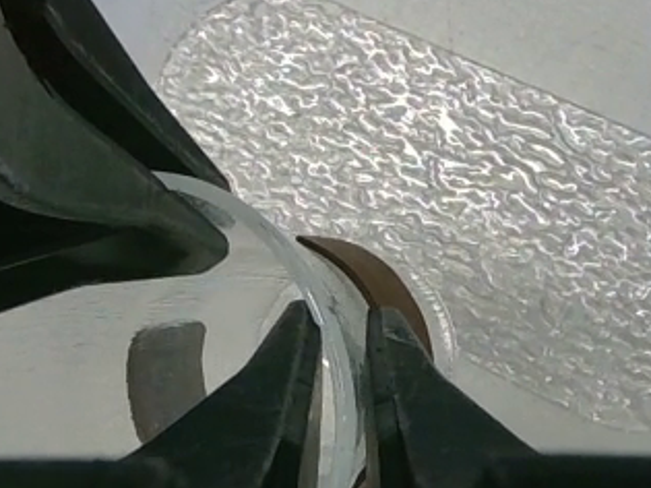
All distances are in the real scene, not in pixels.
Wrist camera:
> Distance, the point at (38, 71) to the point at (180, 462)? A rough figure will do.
Around 6cm.
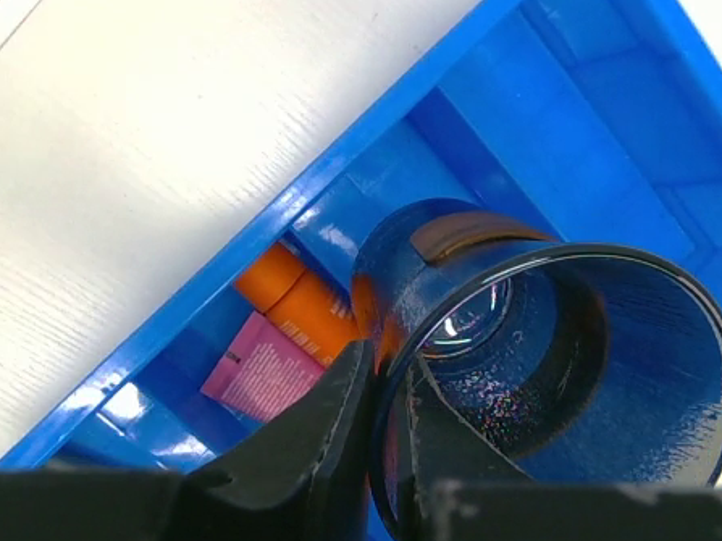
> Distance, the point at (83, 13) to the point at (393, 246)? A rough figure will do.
Around 19cm.
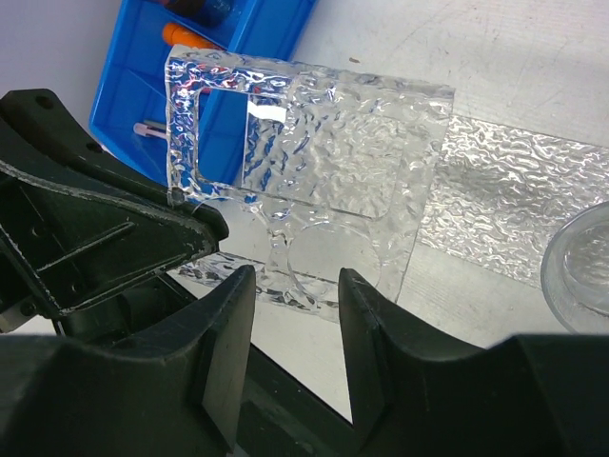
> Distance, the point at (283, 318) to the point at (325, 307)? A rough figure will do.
Around 29cm.
